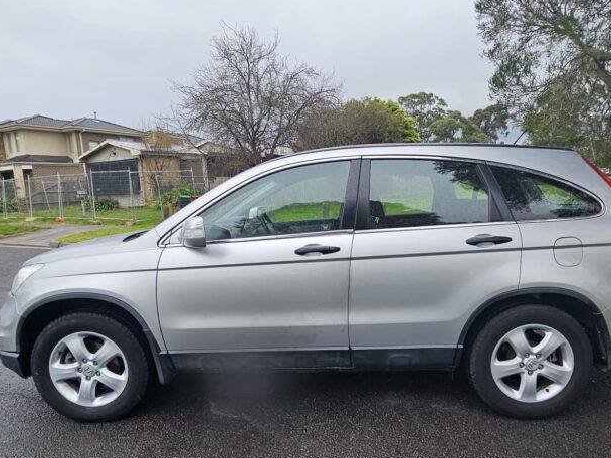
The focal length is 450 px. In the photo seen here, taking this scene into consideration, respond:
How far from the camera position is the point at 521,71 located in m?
7.97

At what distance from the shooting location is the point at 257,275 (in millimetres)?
2867

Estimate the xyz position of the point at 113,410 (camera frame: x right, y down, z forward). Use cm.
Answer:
(-128, 121, 301)

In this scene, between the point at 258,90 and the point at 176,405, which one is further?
the point at 258,90

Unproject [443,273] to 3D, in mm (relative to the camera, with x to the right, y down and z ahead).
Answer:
(868, 286, 2791)

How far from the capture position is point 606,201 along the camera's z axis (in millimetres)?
2905

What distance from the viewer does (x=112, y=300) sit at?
2.94 meters

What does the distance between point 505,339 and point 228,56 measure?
18.9m

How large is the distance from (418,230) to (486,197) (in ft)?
1.72

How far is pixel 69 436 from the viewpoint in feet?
9.49

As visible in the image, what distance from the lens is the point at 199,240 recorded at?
2.87 metres

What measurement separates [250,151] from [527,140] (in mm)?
13158

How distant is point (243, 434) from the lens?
2822 millimetres

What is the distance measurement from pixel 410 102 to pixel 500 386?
5416 cm

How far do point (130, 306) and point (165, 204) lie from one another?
17646 mm

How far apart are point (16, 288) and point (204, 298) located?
135 cm

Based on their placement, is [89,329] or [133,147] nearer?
[89,329]

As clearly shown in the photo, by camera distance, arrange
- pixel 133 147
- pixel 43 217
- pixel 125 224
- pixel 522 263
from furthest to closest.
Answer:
pixel 133 147
pixel 43 217
pixel 125 224
pixel 522 263

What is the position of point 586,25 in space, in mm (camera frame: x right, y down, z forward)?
(4183, -3005, 6752)

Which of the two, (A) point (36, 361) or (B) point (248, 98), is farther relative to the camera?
(B) point (248, 98)

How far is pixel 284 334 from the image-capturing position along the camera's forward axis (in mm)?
2908

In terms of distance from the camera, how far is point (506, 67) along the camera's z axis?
26.2ft

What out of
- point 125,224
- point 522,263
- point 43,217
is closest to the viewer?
point 522,263
